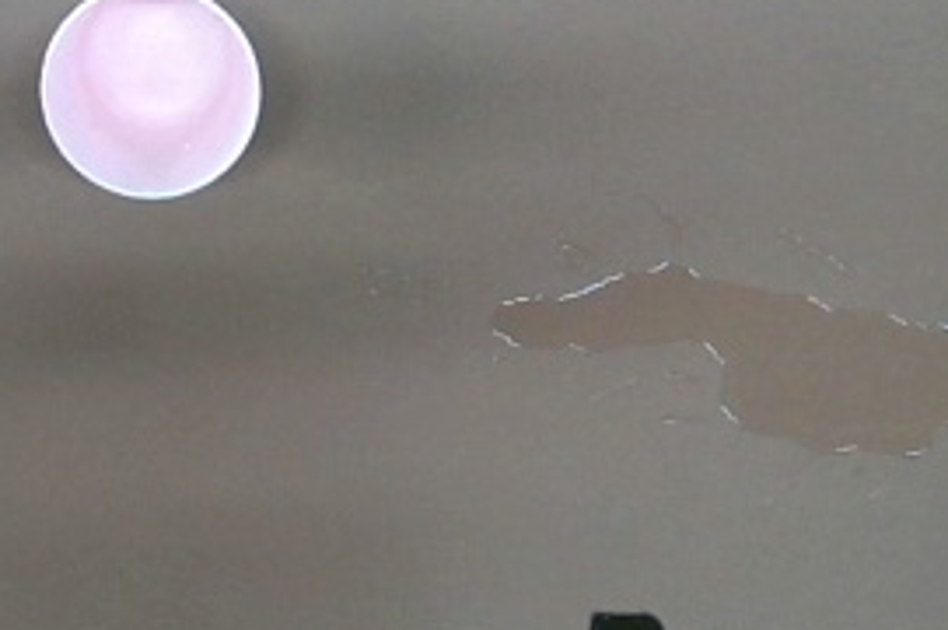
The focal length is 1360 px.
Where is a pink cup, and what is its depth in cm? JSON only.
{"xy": [148, 89], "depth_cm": 55.0}
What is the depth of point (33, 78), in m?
0.551
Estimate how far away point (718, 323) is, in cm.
59.4
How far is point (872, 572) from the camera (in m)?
0.628
